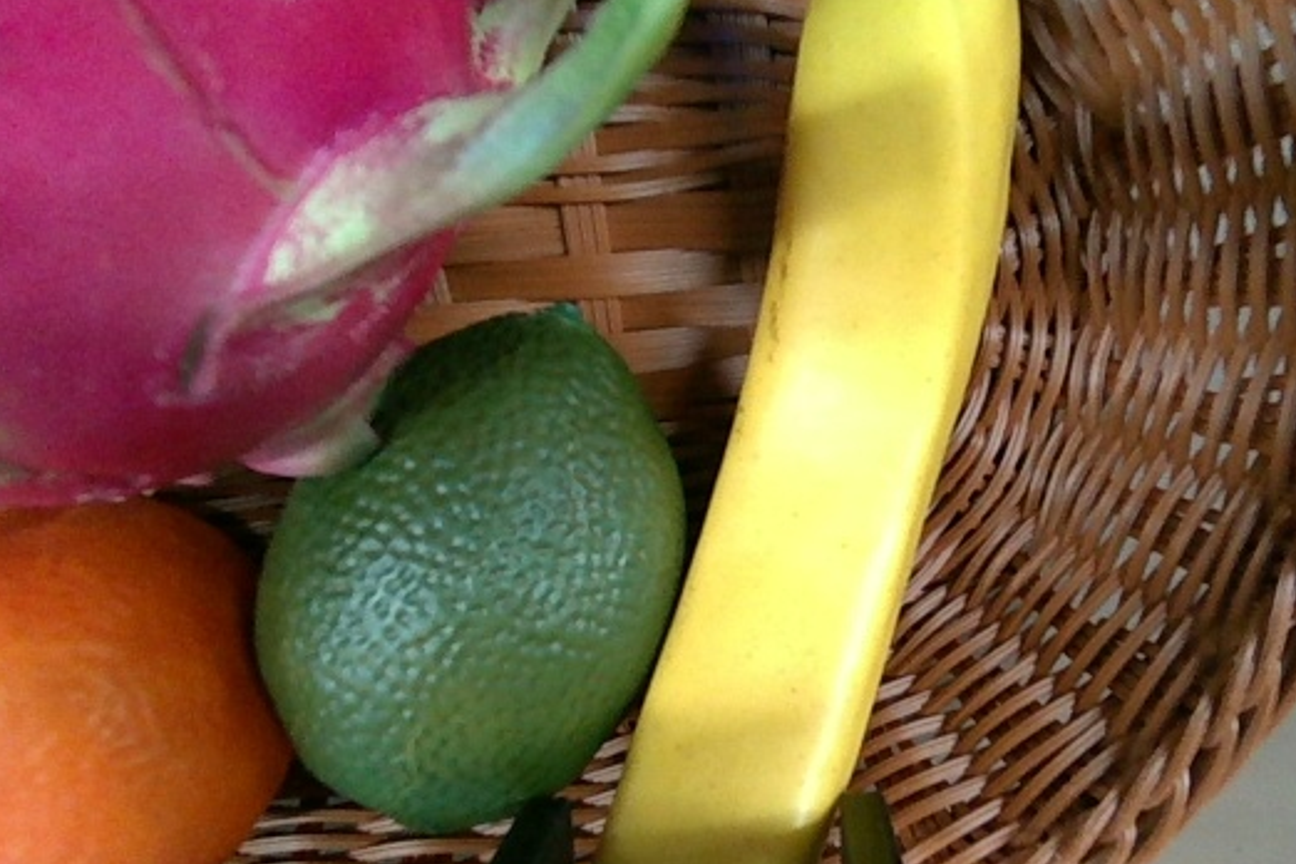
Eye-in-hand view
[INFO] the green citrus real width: 75 mm
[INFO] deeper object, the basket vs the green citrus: the basket
